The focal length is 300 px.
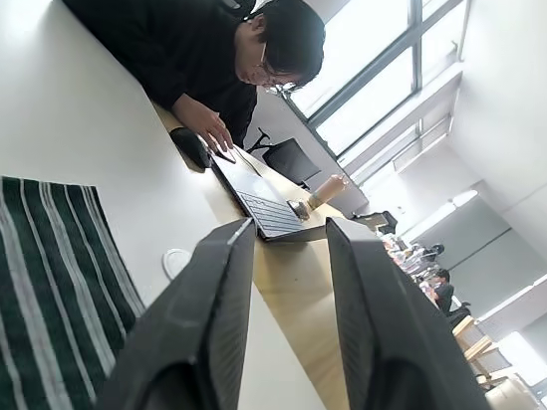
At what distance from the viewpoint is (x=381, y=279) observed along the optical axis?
0.064 m

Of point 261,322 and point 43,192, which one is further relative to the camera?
point 261,322

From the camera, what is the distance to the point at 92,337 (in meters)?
0.218

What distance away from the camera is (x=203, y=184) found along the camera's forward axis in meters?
0.608

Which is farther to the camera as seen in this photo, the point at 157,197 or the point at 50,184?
the point at 157,197

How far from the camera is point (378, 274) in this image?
6.5 cm

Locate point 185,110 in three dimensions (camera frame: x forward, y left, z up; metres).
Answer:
(0.744, 0.209, 0.225)

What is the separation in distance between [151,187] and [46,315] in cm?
24.9

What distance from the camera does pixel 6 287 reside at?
19.9 cm

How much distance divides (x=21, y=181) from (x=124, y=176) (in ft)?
0.457

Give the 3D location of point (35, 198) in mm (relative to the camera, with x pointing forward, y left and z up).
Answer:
(262, 201, 5)

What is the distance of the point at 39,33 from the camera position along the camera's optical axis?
0.482 m

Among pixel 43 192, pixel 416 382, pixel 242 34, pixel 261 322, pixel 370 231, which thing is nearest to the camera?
pixel 416 382

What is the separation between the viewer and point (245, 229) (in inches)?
3.47

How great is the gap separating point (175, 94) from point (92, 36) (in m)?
0.183

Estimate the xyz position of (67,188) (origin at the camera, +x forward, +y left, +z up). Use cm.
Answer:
(29.9, 19.8, 1.5)

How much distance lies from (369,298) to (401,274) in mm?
11

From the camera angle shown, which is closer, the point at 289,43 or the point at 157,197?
the point at 157,197

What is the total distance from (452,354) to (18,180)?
32.7 centimetres

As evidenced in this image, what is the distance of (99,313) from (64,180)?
0.148 meters

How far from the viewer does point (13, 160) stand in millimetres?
274

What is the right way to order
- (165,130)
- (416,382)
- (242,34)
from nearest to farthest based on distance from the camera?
(416,382)
(165,130)
(242,34)

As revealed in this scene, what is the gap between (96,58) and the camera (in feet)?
1.908
